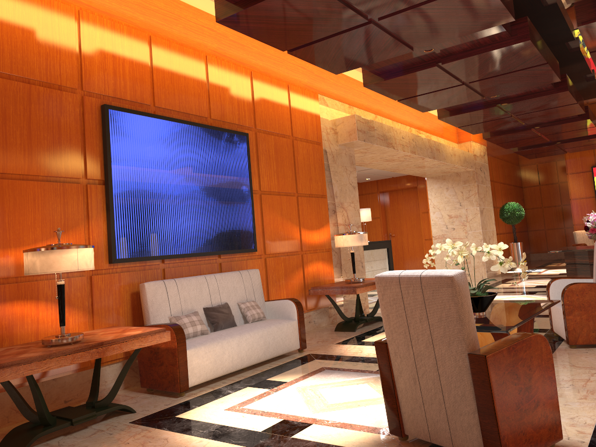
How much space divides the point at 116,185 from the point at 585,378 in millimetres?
4149

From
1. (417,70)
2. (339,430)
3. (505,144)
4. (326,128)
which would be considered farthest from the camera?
(505,144)

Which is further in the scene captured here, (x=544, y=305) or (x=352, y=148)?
(x=352, y=148)

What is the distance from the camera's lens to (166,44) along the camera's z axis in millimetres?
5477

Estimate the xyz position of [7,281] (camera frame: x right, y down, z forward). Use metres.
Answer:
(-2.20, 0.60, 3.91)

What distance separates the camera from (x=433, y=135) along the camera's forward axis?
1196 cm

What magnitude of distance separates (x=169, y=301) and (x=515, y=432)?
3.21m

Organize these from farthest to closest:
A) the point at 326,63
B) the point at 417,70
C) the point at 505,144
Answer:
the point at 505,144
the point at 417,70
the point at 326,63

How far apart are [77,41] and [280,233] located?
3.28m

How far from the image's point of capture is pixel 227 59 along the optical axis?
20.7 ft

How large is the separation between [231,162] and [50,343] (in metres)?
3.07

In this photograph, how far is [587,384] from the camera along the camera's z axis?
12.0 ft

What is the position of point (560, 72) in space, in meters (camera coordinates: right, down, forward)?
(5.20, -2.58, 10.21)

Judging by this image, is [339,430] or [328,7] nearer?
[339,430]

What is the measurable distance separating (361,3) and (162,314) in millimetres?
3338

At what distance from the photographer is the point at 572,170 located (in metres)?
16.0

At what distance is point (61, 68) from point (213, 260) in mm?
2450

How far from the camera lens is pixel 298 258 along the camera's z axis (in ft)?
22.9

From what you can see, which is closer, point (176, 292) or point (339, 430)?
point (339, 430)

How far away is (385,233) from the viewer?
16.1 m

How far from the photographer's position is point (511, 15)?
5200 mm

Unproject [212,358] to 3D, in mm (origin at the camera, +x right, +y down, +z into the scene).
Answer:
(-741, 1356, 4483)

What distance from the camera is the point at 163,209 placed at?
16.8ft
